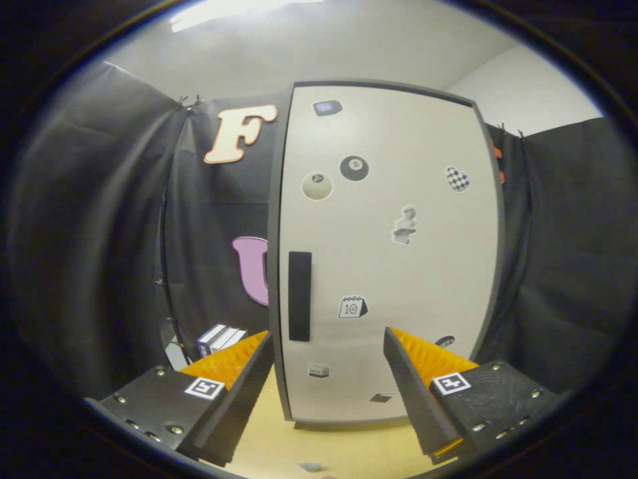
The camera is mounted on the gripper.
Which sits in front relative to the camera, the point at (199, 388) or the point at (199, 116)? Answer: point at (199, 388)
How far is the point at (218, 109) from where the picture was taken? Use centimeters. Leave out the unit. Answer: 76.8
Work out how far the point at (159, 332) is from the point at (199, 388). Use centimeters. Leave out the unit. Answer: 110.6
